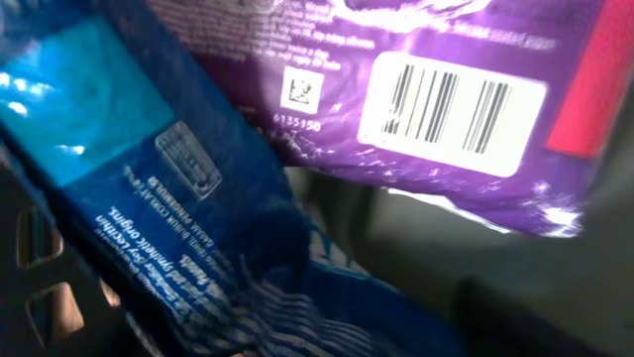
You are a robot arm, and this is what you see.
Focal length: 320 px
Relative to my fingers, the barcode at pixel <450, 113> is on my right.
